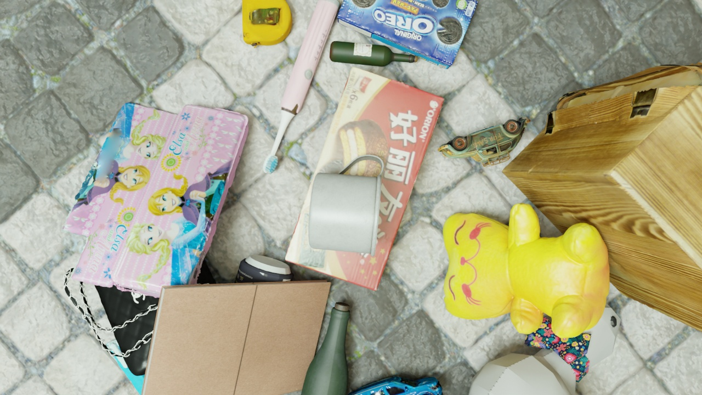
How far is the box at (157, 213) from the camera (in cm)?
55.5
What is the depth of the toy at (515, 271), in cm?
55.1
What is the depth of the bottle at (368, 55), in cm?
60.6
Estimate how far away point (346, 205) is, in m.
0.494
